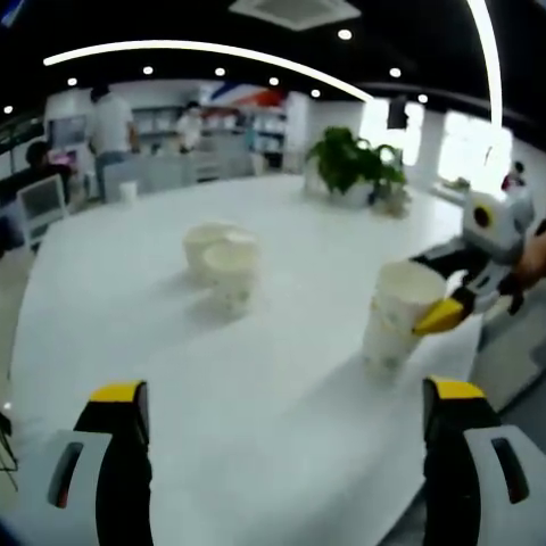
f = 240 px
In the camera image, which way should you not move to go from the plant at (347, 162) toward the white paper cup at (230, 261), right or left? right
To grab the plant from the side while staying clear of the white paper cup, approach from its left or right side, camera's view? right
Viewing this photo on a small screen that starts at the top and scrolls down, which of the white paper cup or the plant comes into view last? the white paper cup
Is `depth(the white paper cup) - depth(the plant)` positive or negative? negative
To make the plant as far from the camera as the white paper cup, which way would the plant need to move, toward the camera or away from the camera? toward the camera
If you slide a sheet of paper up over the printed photo from its bottom edge, which of the plant or the white paper cup gets hidden first? the white paper cup
